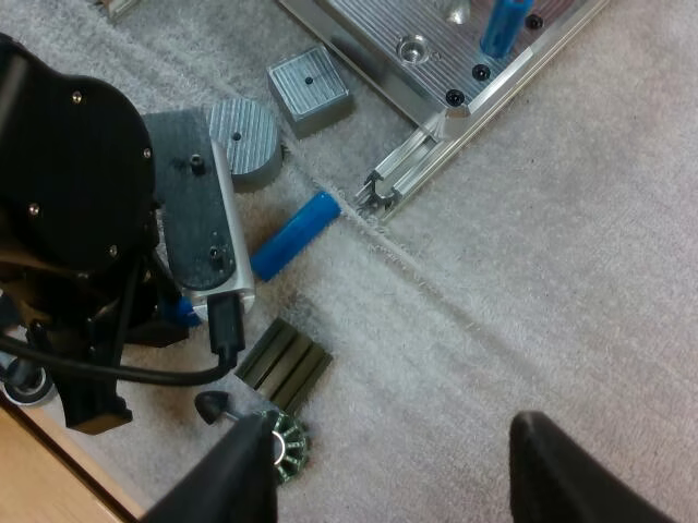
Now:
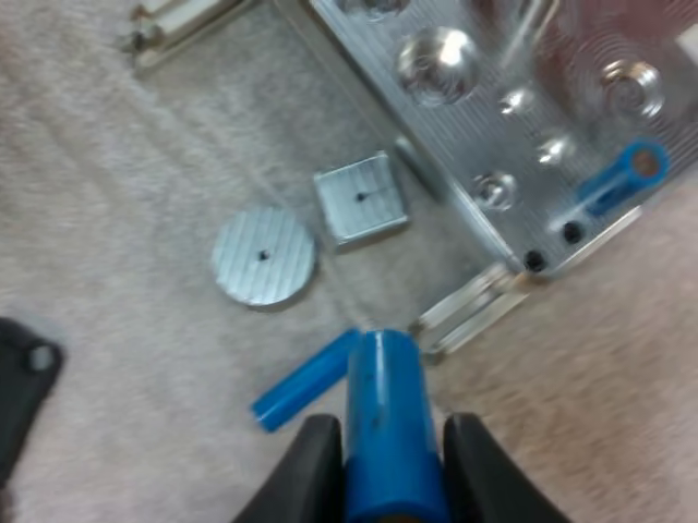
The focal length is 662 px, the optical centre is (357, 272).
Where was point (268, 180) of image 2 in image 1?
[232, 87]
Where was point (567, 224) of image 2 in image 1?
[475, 68]
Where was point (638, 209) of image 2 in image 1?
[529, 49]
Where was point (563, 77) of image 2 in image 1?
out of view
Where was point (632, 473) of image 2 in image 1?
[570, 276]
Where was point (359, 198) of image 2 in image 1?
[306, 82]
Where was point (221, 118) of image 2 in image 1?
[185, 44]
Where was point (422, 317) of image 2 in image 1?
[374, 170]
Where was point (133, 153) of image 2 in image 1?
[115, 82]
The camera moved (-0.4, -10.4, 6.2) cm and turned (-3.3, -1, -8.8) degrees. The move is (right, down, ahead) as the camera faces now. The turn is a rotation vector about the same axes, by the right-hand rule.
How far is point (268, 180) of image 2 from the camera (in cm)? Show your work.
In image 1: (232, 87)
Lens distortion: small
Without the rotation = (232, 87) rotated by (3.3, 1, 8.8) degrees = (275, 29)
Shift in y = 29 - 180 = -151 px
Pixels from centre = 29 - 272 = -243 px
Depth = (focal length · move down - pixels from centre · move ahead) / shift = (662 · (-10.4) - (-243) · 6.2) / (-151) = (-6884.8 - (-1506.6)) / (-151) = -5378.2 / (-151) = 35.6 cm
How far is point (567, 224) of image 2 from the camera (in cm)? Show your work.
In image 1: (475, 68)
Lens distortion: small
Without the rotation = (475, 68) rotated by (3.3, 1, 8.8) degrees = (523, 47)
Shift in y = 47 - 224 = -177 px
Pixels from centre = 47 - 272 = -225 px
Depth = (focal length · move down - pixels from centre · move ahead) / shift = (662 · (-10.4) - (-225) · 6.2) / (-177) = (-6884.8 - (-1395)) / (-177) = -5489.8 / (-177) = 31.0 cm
